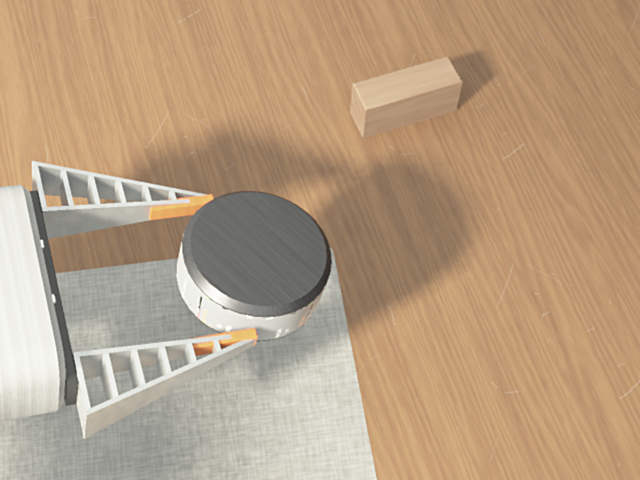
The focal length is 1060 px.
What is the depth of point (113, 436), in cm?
66.0
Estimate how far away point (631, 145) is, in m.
0.786
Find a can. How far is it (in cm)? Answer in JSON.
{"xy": [253, 264], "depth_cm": 58.3}
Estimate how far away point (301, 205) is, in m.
0.751
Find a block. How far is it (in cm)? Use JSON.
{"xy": [405, 97], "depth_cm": 75.9}
